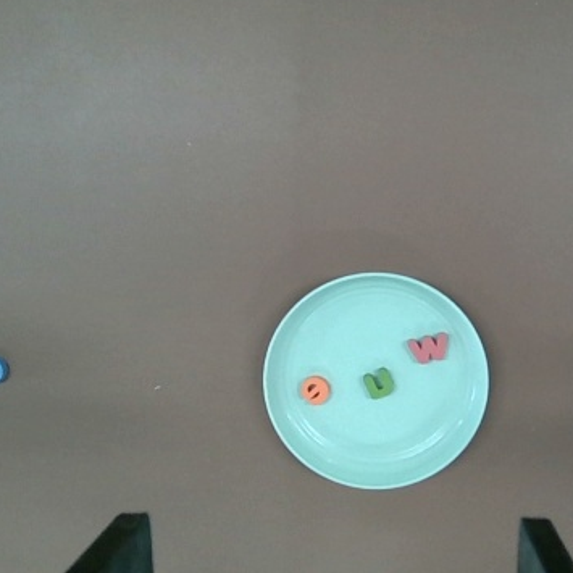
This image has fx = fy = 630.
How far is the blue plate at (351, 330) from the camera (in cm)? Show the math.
True size ≈ 19.8 cm
Edges: (263, 380), (488, 380)
Size in pixels = 488 - 263 = 225 px
Distance from the camera = focal length * true size / size in pixels = 630 * 19.8 / 225 = 55.4 cm
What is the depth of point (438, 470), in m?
0.560
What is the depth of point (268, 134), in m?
0.536
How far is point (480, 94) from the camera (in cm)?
52.6
